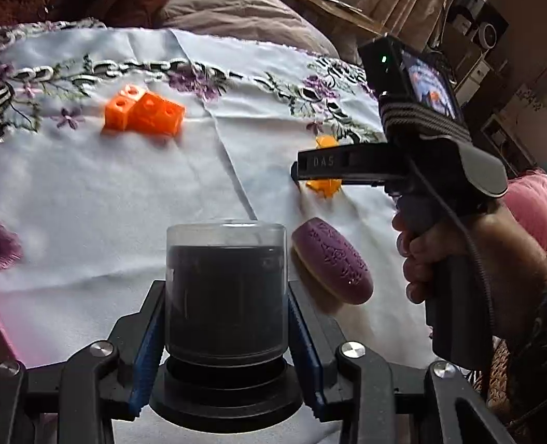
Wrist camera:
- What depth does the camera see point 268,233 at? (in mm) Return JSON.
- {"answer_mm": 99}
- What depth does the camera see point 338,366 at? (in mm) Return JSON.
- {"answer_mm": 76}
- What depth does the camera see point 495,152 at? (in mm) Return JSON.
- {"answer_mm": 2107}
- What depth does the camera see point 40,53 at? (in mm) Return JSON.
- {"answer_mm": 243}
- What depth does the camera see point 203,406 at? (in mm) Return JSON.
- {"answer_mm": 80}
